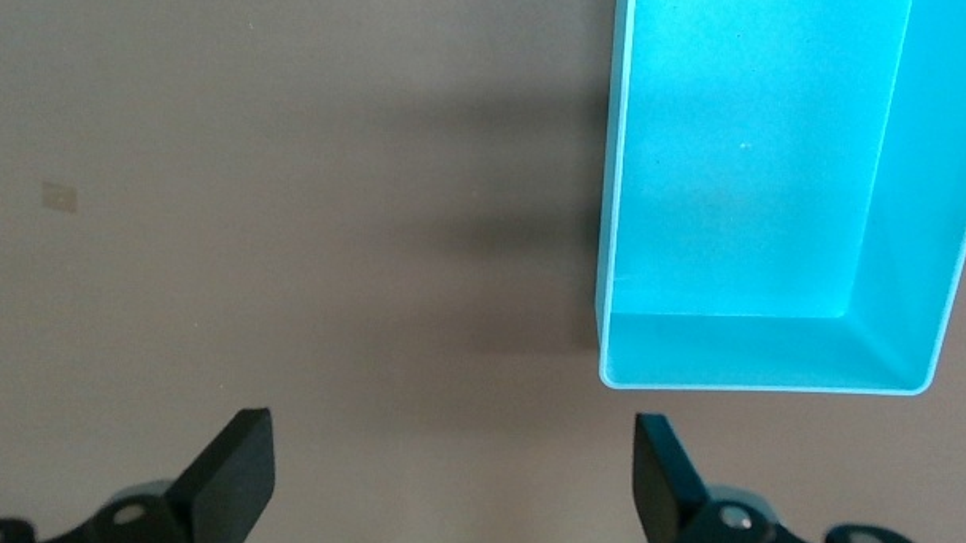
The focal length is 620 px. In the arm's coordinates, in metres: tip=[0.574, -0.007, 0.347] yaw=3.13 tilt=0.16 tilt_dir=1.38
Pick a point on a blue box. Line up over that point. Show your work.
Blue box: at (807, 59)
Spot straight below the gripper: (493, 165)
Error right in the image ≈ 0.244 m
Error up in the image ≈ 0.083 m
Image right, in the arm's axes = (cos(yaw), sin(yaw)) = (cos(3.13), sin(3.13)) = (-1.000, 0.012)
Image up, in the arm's axes = (-sin(yaw), cos(yaw)) = (-0.012, -1.000)
Move = error right × image right + error up × image up = 0.244 × (-1.000, 0.012) + 0.083 × (-0.012, -1.000) = (-0.245, -0.080) m
Goal = tip + move = (0.574, -0.007) + (-0.245, -0.080) = (0.329, -0.087) m
Length of the move = √((-0.245)² + (-0.080)²) = 0.258 m
Already lined up (within 0.02 m)? 0.258 ≥ 0.02, so no
